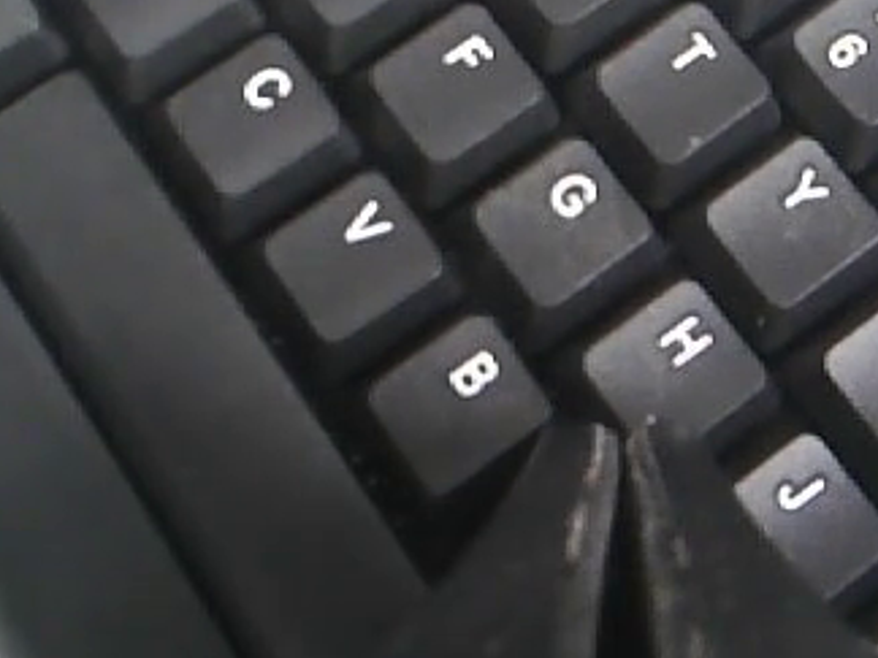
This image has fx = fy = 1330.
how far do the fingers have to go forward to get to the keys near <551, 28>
3.7 cm in the pointing direction.
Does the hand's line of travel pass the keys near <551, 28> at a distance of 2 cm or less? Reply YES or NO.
NO
